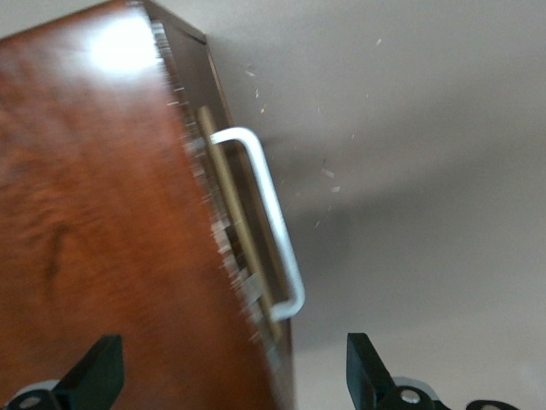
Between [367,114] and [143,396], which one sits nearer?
[143,396]

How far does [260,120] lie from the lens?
42.8cm

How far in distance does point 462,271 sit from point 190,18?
0.439 m

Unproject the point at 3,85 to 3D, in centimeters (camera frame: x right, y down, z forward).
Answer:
(-16.0, -7.1, 22.0)

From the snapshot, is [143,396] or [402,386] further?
[143,396]

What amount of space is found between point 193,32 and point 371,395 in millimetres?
328

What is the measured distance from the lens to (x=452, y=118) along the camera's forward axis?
429 millimetres

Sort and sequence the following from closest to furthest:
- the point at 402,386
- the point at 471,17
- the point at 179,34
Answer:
the point at 402,386, the point at 179,34, the point at 471,17

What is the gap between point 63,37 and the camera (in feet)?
0.695

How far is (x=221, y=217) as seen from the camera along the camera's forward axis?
25.0 centimetres

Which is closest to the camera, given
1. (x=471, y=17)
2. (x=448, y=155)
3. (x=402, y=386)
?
(x=402, y=386)

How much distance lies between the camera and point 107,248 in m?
0.252

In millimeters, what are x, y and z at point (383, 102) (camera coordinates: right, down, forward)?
(122, -112, 423)

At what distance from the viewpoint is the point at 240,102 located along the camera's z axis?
42.1 centimetres

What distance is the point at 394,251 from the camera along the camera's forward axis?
0.480 meters

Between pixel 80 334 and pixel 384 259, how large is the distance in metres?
0.351

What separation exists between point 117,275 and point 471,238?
41.0cm

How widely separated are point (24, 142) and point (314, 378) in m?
0.472

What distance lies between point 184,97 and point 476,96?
0.340 meters

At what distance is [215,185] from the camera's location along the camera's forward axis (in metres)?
0.250

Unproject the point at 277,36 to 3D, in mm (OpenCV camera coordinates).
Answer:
(4, -177, 401)

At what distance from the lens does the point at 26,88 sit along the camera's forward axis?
0.722 ft

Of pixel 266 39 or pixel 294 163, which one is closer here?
pixel 266 39
